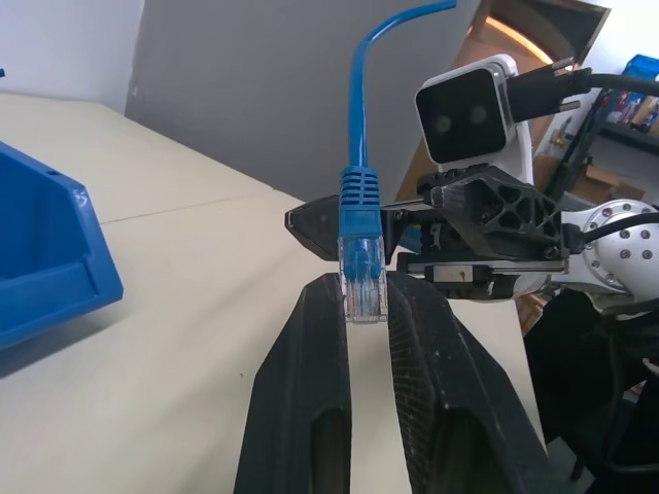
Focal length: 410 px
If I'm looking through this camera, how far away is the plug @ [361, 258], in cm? 10.0 cm
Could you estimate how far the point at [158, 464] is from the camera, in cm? 17.4 cm
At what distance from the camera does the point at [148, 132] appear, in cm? 68.3 cm
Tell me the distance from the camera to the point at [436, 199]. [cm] 12.2 cm
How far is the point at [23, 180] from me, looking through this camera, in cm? 20.1 cm
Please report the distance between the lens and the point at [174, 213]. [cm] 41.2 cm
